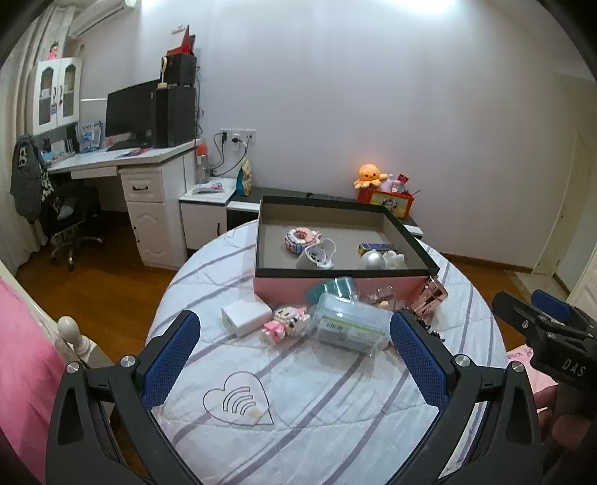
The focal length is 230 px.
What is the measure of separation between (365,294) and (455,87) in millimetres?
1712

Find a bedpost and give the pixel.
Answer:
(71, 330)

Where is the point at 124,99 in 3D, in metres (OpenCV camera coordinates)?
(-1.171, -1.021, 1.028)

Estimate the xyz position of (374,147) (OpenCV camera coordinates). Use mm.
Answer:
(532, -638, 1344)

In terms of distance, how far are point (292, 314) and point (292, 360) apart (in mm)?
53

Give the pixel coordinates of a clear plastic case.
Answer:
[349,327]

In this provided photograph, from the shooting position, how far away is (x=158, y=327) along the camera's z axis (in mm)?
239

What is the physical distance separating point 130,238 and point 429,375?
200.1 cm

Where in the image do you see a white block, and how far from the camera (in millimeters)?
(246, 315), 253 millimeters

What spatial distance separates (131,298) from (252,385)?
1.26 metres

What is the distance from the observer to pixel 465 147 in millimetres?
1231

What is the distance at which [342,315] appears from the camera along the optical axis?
0.738 feet

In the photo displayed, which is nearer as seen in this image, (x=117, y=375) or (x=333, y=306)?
(x=117, y=375)

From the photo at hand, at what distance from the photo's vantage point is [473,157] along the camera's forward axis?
4.117 feet

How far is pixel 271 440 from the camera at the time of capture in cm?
15.0

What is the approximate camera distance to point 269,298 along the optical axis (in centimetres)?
29.7

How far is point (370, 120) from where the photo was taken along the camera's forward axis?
1248 mm

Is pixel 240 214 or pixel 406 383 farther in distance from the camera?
pixel 240 214

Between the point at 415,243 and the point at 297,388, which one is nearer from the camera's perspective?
the point at 297,388

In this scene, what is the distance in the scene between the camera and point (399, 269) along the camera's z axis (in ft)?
0.97
